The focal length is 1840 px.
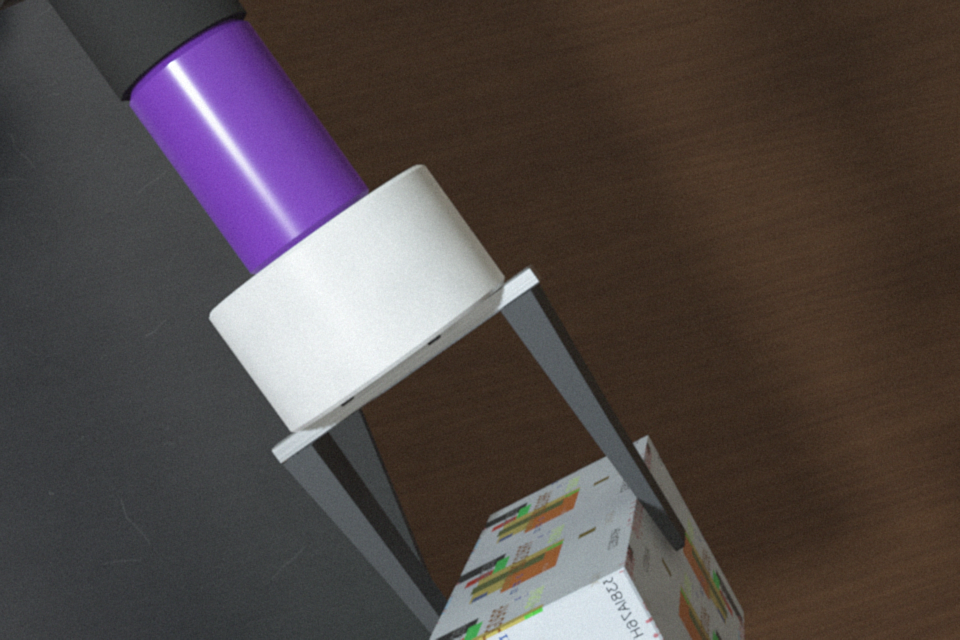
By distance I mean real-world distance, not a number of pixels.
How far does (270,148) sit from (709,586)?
0.214 metres

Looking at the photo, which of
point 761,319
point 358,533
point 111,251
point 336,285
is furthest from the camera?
point 761,319

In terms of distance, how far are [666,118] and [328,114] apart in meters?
0.349

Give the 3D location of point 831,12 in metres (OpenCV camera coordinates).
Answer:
(0.386, -0.338, 2.020)

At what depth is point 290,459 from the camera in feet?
1.932

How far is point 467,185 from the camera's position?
6.019 ft

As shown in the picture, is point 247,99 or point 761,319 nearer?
point 247,99

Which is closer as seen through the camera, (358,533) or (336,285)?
(336,285)

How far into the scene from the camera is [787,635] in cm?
152.8

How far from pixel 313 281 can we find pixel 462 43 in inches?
56.86

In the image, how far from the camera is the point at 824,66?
1965mm

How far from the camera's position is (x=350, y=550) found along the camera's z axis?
75.3 centimetres

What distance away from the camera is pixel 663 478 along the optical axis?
0.658 meters

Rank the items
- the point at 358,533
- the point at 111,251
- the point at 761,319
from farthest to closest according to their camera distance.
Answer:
the point at 761,319 > the point at 111,251 > the point at 358,533

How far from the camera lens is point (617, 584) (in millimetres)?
501

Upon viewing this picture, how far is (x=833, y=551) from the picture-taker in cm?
158.1

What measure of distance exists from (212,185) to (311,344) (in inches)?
2.43

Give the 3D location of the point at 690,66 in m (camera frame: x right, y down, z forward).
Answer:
(0.224, -0.270, 1.956)

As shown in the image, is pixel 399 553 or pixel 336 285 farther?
pixel 399 553

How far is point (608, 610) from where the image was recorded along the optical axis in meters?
0.503

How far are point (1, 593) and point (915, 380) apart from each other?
1.138m

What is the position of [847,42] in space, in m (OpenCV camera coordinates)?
(0.398, -0.300, 1.990)

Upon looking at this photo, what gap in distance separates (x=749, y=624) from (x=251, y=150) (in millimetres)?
1056
